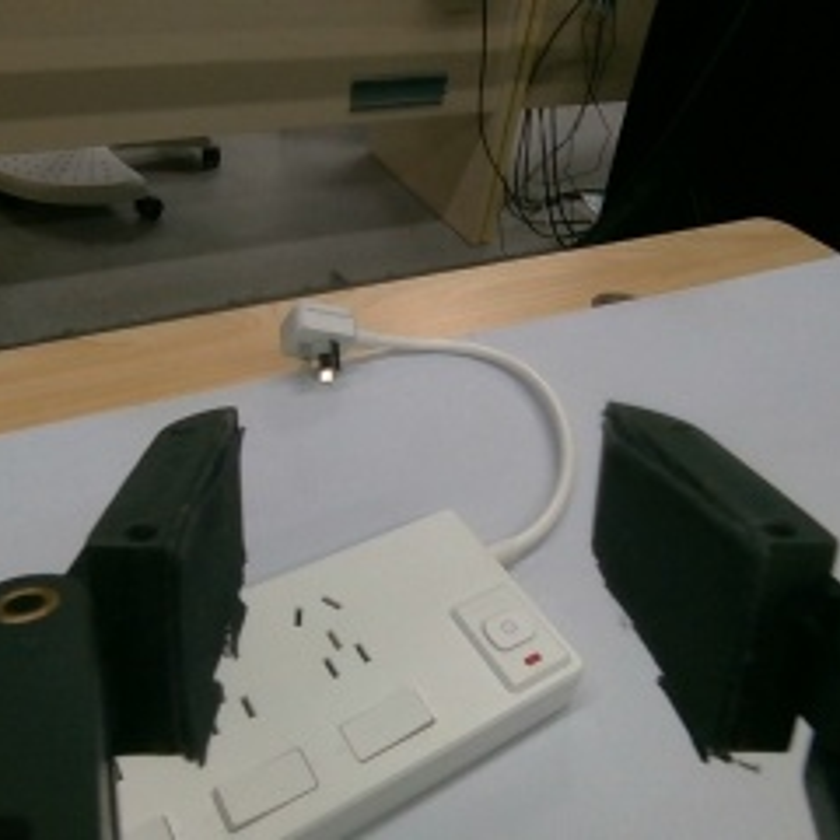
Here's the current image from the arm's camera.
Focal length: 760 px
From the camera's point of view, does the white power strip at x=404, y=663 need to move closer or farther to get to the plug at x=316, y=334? Farther
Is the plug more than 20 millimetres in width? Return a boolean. True
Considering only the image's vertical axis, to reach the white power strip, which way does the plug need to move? Down
